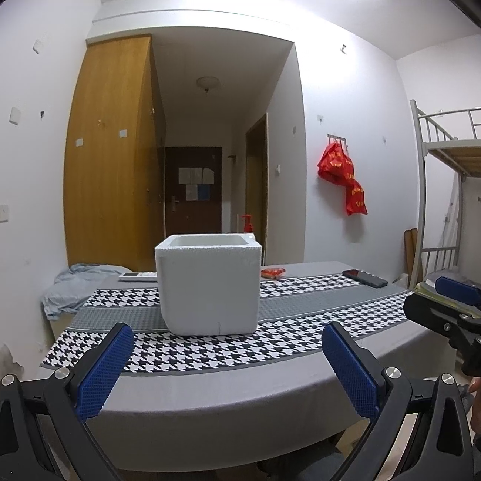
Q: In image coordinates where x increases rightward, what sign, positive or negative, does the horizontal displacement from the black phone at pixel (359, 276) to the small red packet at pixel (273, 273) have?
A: negative
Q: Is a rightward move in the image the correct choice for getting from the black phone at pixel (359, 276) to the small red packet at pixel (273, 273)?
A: no
